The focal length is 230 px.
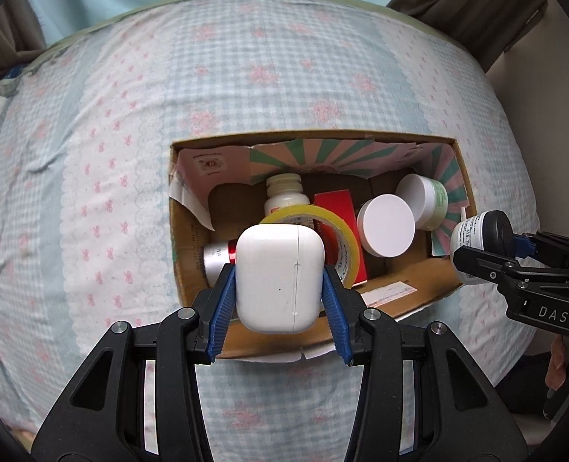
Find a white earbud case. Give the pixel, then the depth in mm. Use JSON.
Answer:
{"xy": [279, 277], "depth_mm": 98}

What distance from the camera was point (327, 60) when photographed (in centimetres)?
30.4

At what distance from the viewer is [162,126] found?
0.254m

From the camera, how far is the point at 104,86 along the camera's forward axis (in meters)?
0.241

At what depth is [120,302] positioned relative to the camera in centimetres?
22.4

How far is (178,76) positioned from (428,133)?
0.418m

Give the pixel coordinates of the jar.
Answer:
[481, 235]

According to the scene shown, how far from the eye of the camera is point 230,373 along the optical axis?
0.237 meters

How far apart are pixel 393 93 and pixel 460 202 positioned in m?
0.223

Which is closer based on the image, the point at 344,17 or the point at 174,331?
the point at 174,331

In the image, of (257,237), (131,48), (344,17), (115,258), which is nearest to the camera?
(257,237)

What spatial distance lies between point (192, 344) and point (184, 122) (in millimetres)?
282

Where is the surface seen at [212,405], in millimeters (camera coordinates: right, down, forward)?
(-91, 228, 226)

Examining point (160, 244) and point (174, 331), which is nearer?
point (174, 331)

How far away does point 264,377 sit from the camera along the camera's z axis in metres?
0.242

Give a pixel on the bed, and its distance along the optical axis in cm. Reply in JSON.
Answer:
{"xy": [279, 75], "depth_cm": 28.6}

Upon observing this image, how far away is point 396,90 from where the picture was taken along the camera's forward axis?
31.9cm

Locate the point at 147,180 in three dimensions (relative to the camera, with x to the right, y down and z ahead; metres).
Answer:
(-0.169, -0.060, 0.245)

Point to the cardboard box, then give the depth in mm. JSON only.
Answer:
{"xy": [403, 294], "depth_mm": 206}

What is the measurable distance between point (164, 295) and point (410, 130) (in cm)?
42.4

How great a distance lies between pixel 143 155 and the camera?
0.247 meters
